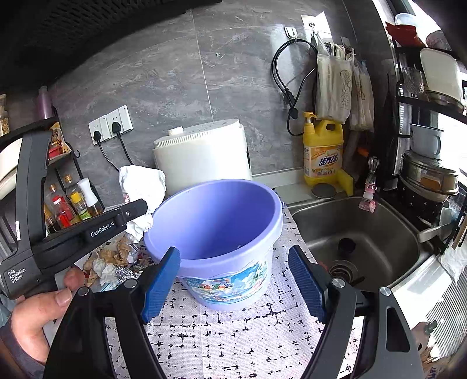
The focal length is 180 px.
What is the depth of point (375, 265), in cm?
39.5
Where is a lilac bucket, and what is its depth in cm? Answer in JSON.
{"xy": [224, 226], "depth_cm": 35.4}
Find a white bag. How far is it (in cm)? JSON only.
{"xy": [334, 71], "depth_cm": 37.0}
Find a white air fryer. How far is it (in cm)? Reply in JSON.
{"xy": [192, 155], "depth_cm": 31.5}
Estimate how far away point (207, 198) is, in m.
0.330
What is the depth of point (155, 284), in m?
0.076
